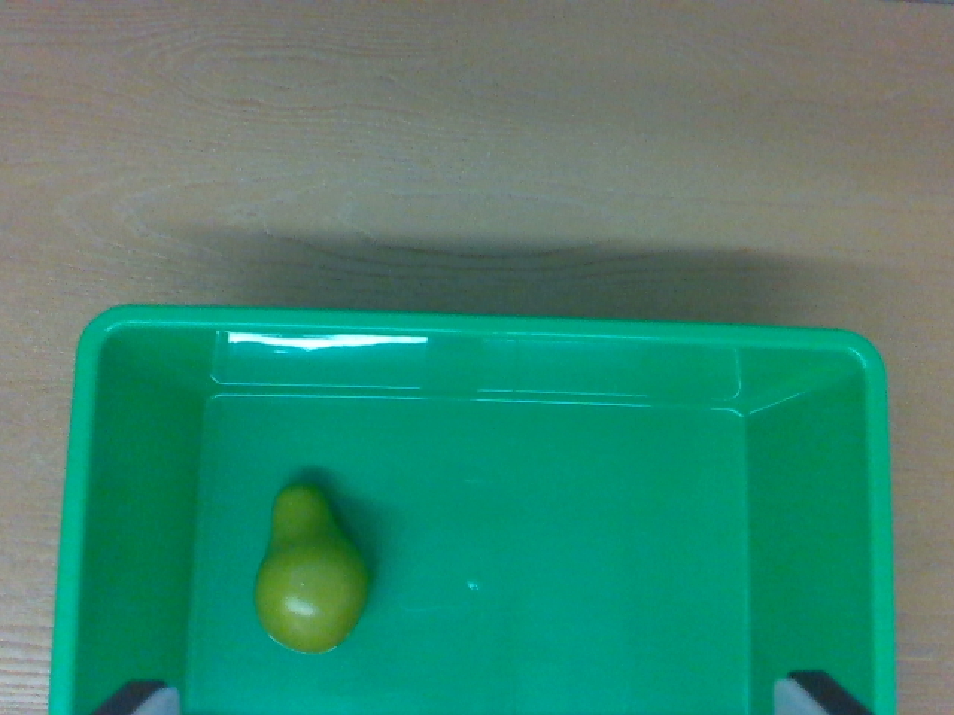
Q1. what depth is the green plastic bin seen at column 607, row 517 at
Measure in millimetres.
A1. It's about 573 mm away.

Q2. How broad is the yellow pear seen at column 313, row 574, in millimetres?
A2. 58 mm wide.

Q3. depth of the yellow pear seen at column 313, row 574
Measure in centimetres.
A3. Estimated at 50.2 cm.

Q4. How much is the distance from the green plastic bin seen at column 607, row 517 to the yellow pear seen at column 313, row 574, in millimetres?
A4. Around 186 mm.

